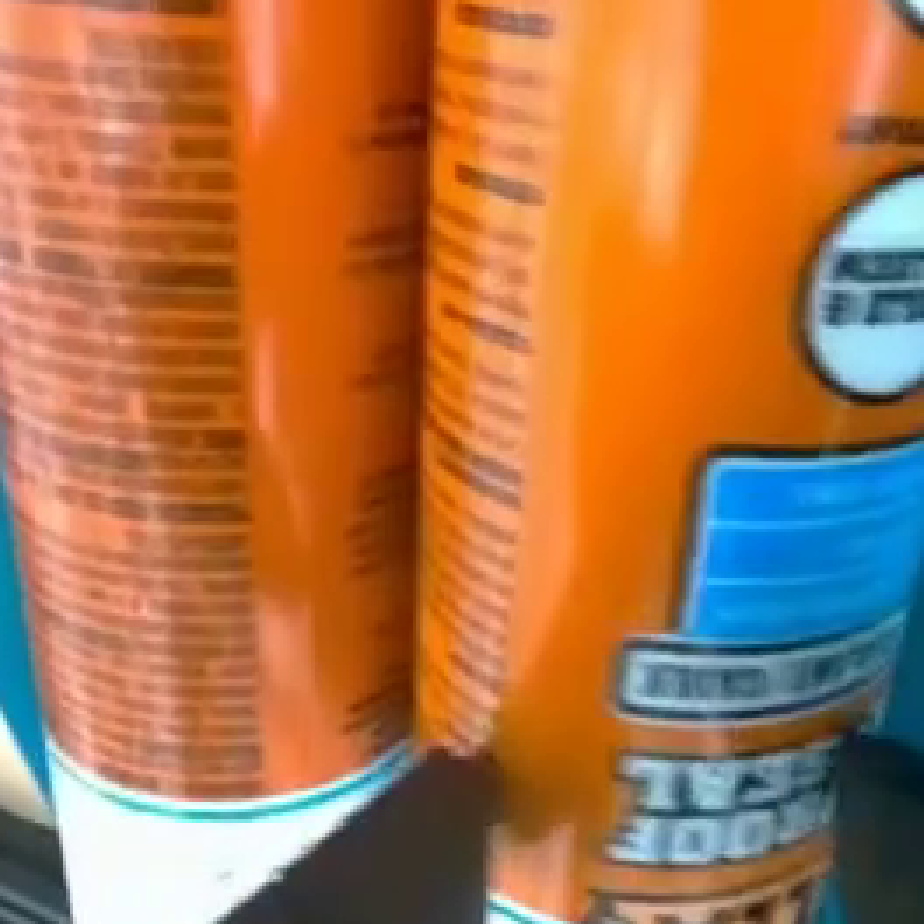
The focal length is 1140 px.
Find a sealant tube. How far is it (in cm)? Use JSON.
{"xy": [176, 64], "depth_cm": 8.4}
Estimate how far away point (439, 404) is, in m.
0.096
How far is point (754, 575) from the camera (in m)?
0.089
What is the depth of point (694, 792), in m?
0.098
